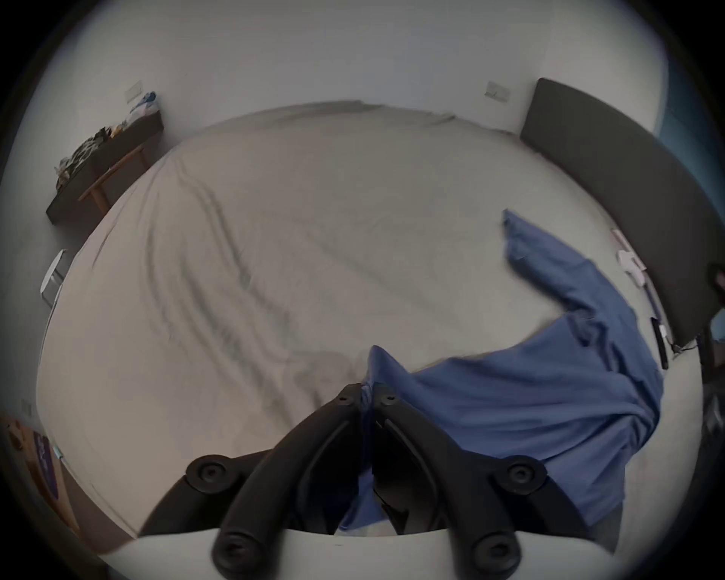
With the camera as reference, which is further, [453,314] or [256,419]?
[453,314]

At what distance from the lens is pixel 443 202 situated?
300mm

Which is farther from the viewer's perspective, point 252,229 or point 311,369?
point 252,229

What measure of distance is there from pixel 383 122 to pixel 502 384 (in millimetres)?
783

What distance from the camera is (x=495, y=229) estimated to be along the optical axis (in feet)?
0.903

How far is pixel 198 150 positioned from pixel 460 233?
0.832m

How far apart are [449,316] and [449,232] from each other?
12.7cm

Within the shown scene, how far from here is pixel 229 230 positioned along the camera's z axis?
23.9 cm

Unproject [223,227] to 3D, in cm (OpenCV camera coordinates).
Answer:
(-18.8, -8.6, 24.3)

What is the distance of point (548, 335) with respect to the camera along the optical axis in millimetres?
176

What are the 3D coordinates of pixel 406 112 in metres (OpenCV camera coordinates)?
(0.201, -0.831, 0.764)

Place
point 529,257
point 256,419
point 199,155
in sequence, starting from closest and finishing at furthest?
point 256,419
point 529,257
point 199,155

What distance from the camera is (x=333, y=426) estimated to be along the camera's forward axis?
0.224ft

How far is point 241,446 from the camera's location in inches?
4.48

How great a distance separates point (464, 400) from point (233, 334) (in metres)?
0.202

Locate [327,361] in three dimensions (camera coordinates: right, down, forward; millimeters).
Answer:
(-28, 55, 160)

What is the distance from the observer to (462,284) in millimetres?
212

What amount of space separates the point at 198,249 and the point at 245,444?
0.229 meters

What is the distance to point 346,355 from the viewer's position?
0.540 feet

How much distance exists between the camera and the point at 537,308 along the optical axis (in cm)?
20.1

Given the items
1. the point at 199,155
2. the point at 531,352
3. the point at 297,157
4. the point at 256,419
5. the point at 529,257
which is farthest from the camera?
the point at 199,155

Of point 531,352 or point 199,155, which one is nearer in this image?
point 531,352

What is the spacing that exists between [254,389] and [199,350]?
0.066 metres
